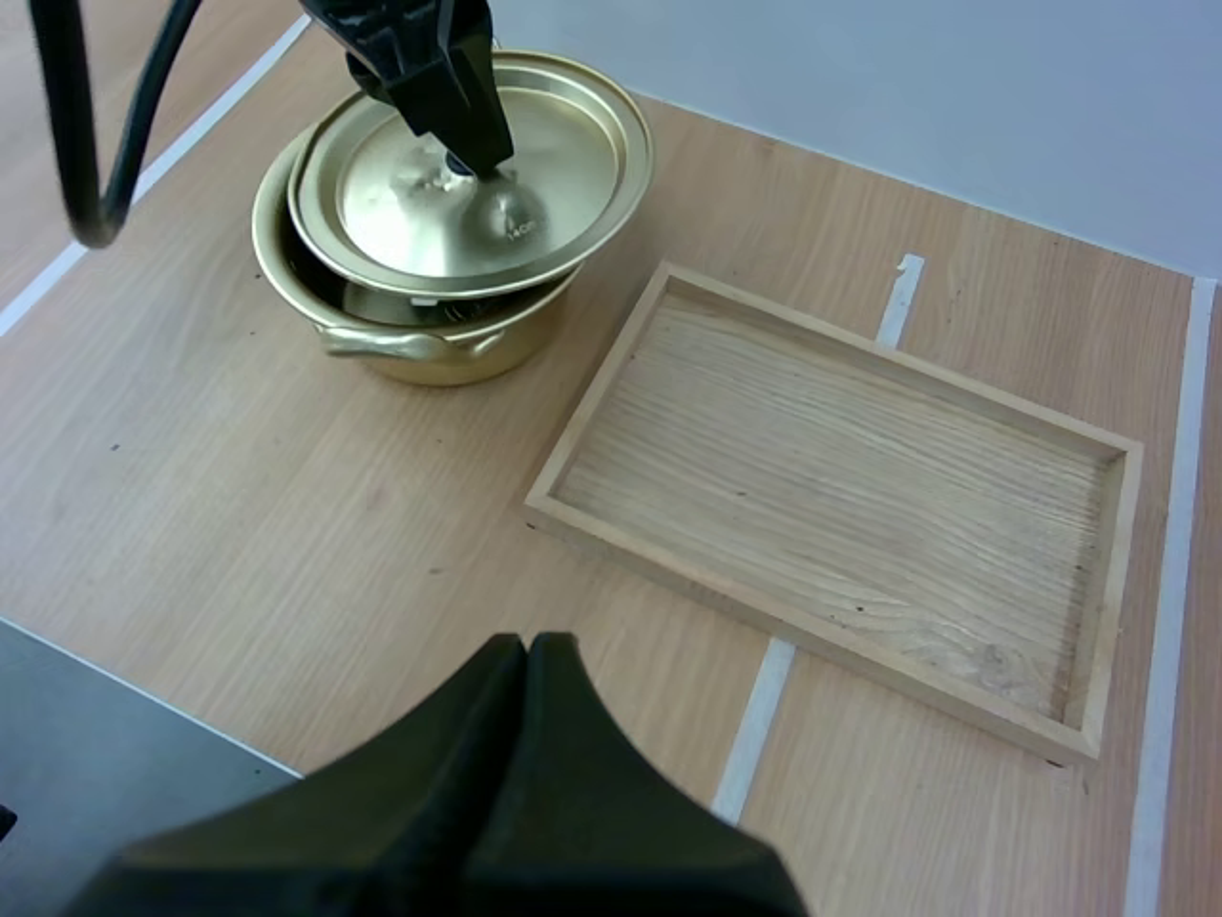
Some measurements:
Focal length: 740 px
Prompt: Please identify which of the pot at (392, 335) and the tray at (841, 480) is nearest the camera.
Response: pot

